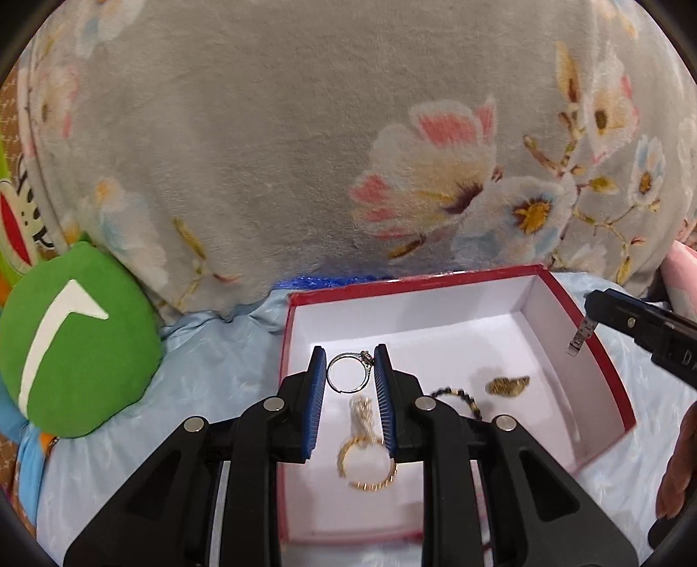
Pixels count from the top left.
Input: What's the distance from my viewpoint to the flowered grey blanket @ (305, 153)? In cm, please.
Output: Roughly 25.5 centimetres.
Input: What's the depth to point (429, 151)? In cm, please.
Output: Its depth is about 25.5 centimetres.
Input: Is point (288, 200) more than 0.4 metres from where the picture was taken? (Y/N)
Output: N
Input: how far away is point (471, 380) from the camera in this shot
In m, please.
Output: 0.278 metres.
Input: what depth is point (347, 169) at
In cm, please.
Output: Approximately 27.1 centimetres.
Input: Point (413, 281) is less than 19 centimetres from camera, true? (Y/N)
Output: N
